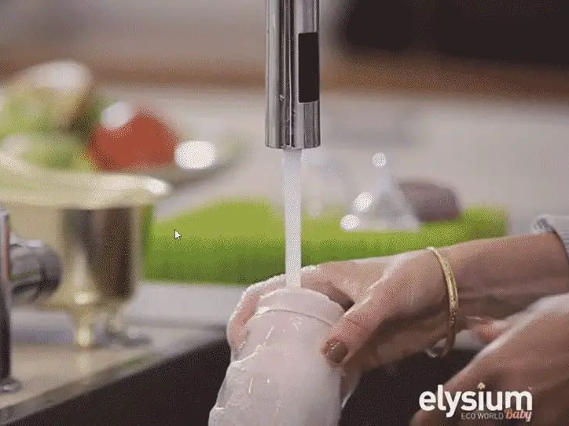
Can you tell me whether the gold bracelet or the red tomato is closer to the camera?
The gold bracelet.
Next: overall length of the red tomato.
0.3 ft.
